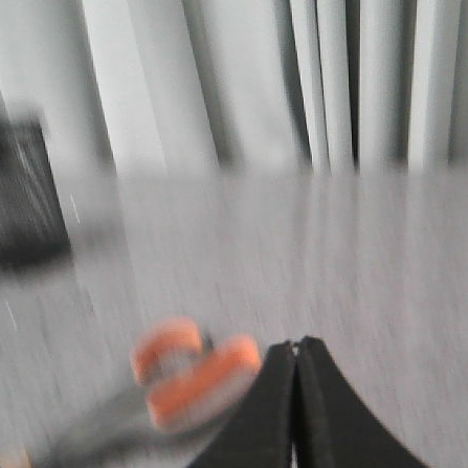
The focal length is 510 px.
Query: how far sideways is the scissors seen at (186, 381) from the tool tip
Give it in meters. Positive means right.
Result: -0.054
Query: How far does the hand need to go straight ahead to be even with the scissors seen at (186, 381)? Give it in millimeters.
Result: 113
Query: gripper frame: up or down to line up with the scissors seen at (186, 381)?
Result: down
